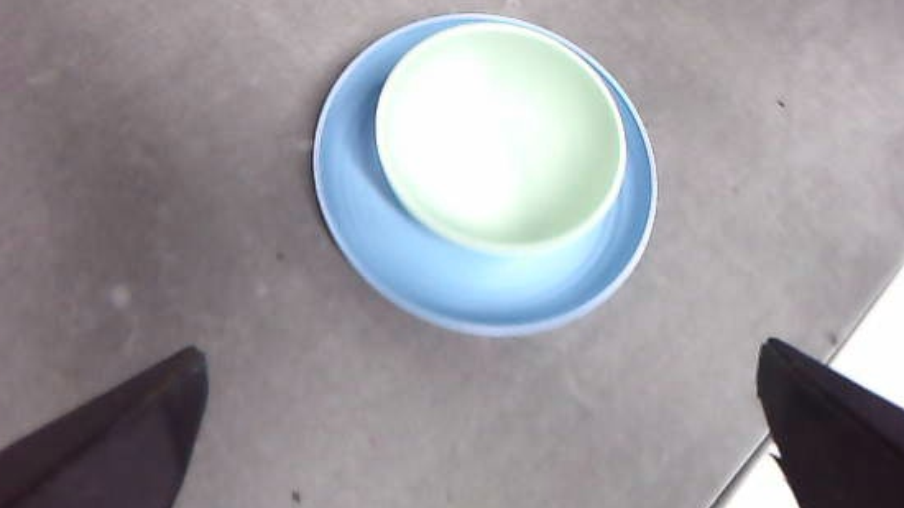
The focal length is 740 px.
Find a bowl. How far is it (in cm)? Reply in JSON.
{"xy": [500, 142], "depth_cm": 45.9}
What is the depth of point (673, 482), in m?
0.402
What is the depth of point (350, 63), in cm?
43.2
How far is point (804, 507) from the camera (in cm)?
10.8
